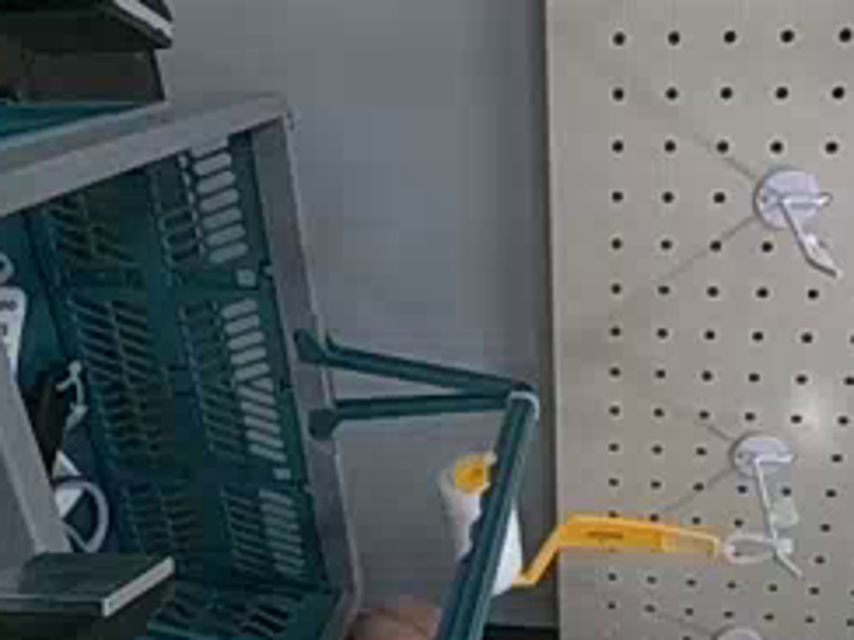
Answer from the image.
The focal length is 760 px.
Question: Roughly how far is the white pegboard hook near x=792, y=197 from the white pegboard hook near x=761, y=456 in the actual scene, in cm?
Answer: They're about 17.5 cm apart.

